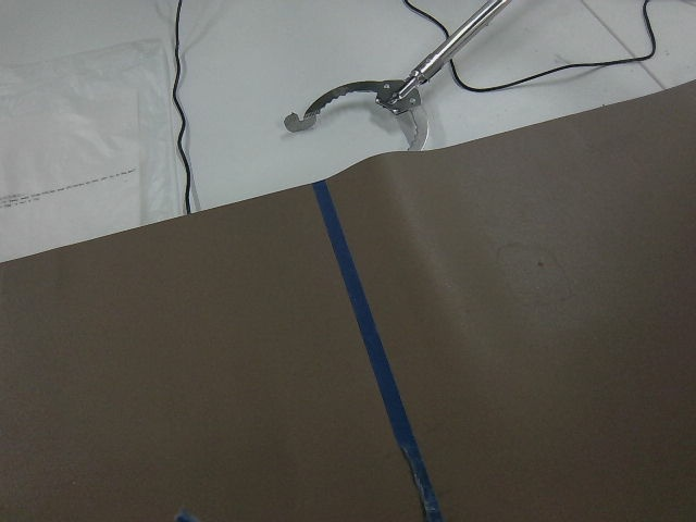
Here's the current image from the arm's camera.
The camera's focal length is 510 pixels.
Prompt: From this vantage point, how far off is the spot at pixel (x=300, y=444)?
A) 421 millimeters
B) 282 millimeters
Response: B) 282 millimeters

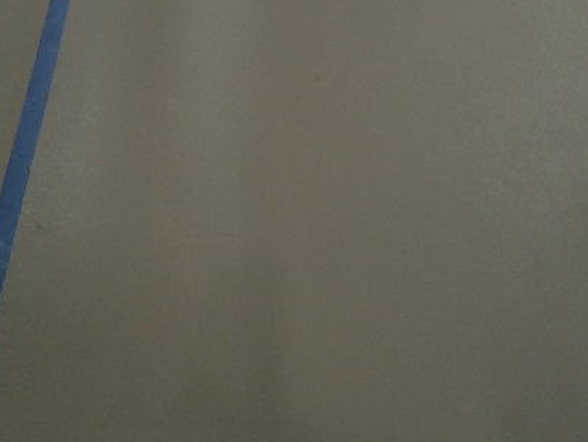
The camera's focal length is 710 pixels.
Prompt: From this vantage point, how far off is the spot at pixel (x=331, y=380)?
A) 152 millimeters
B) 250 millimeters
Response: B) 250 millimeters

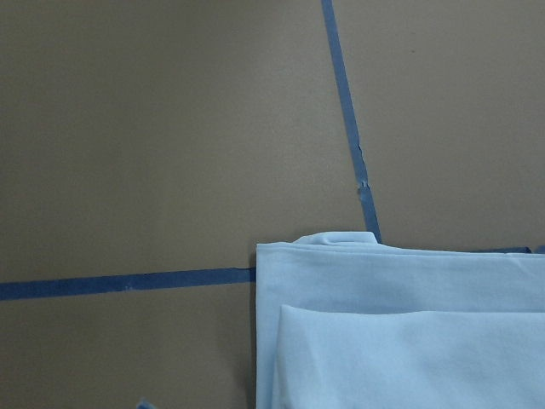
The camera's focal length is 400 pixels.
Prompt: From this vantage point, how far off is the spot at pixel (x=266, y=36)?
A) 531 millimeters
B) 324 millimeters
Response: B) 324 millimeters

